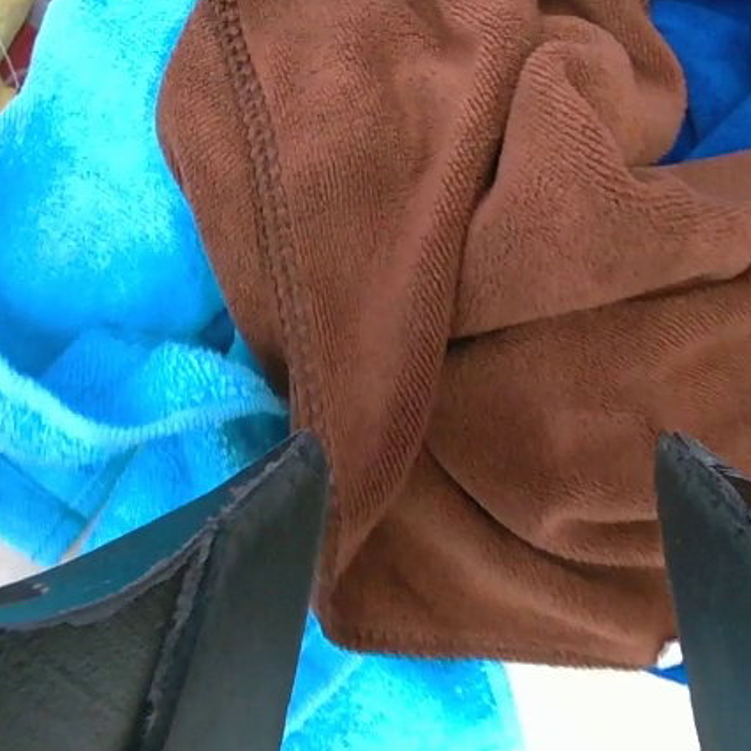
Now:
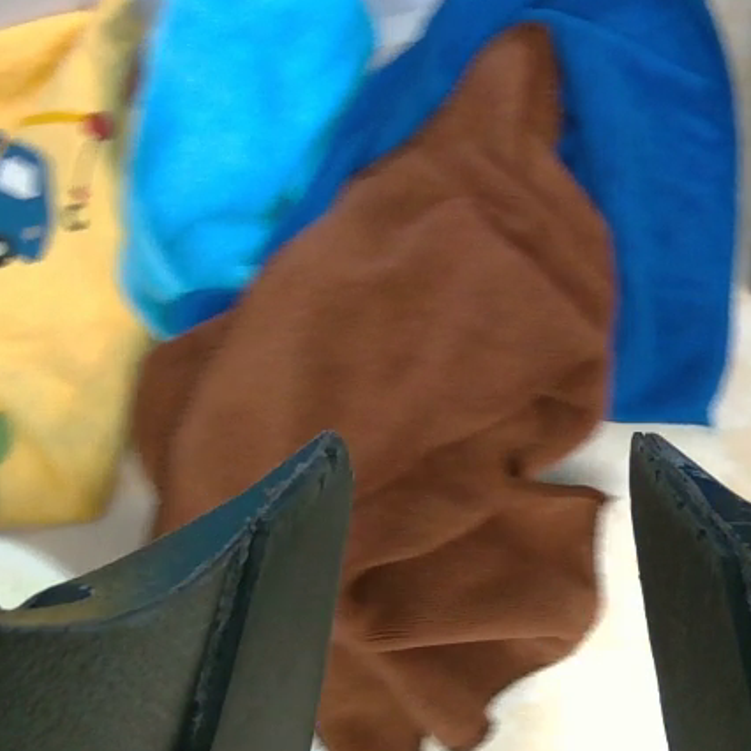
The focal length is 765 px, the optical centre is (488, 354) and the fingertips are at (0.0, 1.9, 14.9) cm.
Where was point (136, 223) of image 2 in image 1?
out of view
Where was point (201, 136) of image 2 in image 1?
[98, 187]
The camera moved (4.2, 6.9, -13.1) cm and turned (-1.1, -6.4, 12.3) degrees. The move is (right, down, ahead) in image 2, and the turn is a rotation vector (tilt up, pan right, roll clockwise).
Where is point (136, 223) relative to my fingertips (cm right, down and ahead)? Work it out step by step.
Match in image 1: out of view, so can't triangulate
Depth by eye ~ 31.1 cm
Right of the camera = (x - centre x) * depth / focal length = (136 - 488) * 31.1 / 765 = -14.3 cm
Down from the camera = (y - centre y) * depth / focal length = (223 - 354) * 31.1 / 765 = -5.3 cm
From the fingertips = (right, down, depth) - fingertips = (-14.3, -5.3, 31.1) - (0.0, 1.9, 14.9) = (-14.3, -7.2, 16.2) cm
If I closed now, would that point be between the fingertips? no
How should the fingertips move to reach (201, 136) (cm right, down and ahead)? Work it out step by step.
Match in image 1: (98, 187)
Lens distortion: small
Without the rotation = (98, 187) rotated by (1.1, 6.4, -12.3) degrees = (172, 255)
Parallax in y = 255 - 136 = 119 px
Pixels from centre = 255 - 354 = -99 px
Depth = (focal length * move down - pixels from centre * move ahead) / parallax = (765 * 6.9 - (-99) * (-13.1)) / 119 = (5278.5 - 1296.9) / 119 = 3981.6 / 119 = 33.5 cm
Right of the camera = (x - centre x) * depth / focal length = (201 - 488) * 33.5 / 765 = -12.6 cm
Down from the camera = (y - centre y) * depth / focal length = (136 - 354) * 33.5 / 765 = -9.5 cm
From the fingertips = (right, down, depth) - fingertips = (-12.6, -9.5, 33.5) - (0.0, 1.9, 14.9) = (-12.6, -11.4, 18.6) cm
If I closed now, would that point be between the fingertips? no
